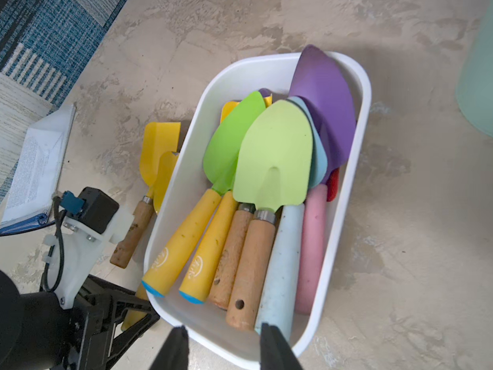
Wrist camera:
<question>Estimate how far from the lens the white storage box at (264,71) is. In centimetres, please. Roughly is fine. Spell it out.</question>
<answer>Twenty-eight centimetres</answer>
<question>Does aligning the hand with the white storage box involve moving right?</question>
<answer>Yes</answer>
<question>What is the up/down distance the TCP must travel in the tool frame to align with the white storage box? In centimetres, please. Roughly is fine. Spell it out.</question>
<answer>Seven centimetres up</answer>
